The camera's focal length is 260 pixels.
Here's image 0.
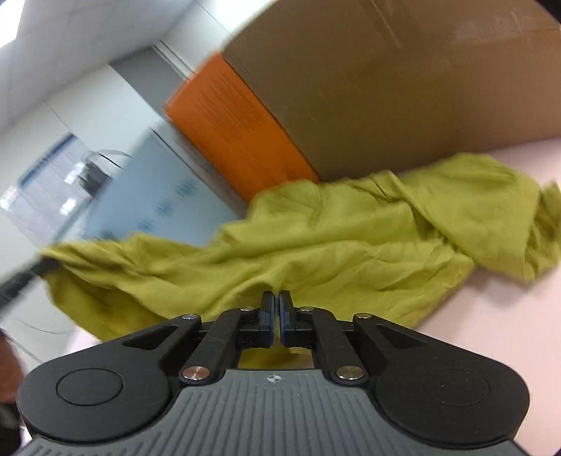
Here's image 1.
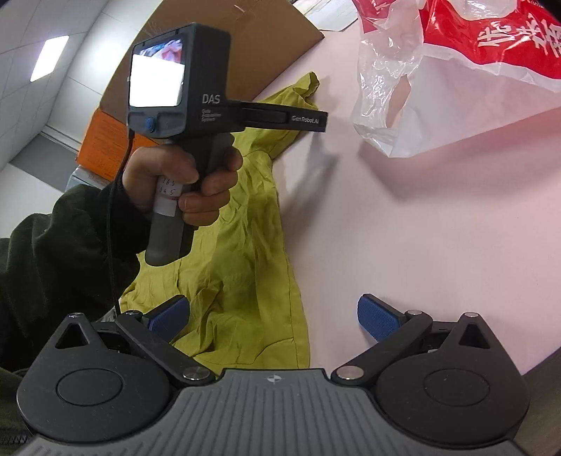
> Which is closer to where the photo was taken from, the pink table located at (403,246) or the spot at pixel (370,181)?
The nearer one is the pink table located at (403,246).
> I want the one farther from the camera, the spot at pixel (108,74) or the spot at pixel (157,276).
The spot at pixel (108,74) sits farther back.
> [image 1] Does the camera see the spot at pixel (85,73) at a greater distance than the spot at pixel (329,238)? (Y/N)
Y
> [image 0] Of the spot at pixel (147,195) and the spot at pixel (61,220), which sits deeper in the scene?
I think the spot at pixel (61,220).
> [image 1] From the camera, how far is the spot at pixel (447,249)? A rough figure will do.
Around 119 mm.
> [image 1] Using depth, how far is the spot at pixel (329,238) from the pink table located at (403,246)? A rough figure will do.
64 mm
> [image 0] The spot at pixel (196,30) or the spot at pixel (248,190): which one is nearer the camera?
The nearer one is the spot at pixel (248,190).
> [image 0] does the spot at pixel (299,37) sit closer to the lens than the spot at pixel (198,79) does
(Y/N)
Y
